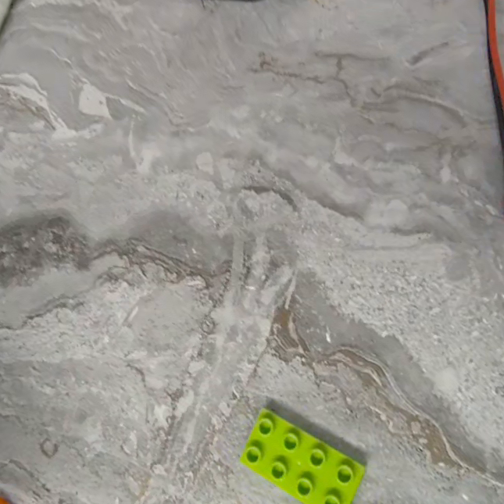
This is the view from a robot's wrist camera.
Input: Planning a pinch grasp on the green brick seen at column 305, row 466: how wide is it?
Output: 3.2 centimeters
Input: how long is the thing, the green brick seen at column 305, row 466
Output: 6.3 centimeters
Input: Need depth of the green brick seen at column 305, row 466 from the camera.
Output: 28.6 centimeters
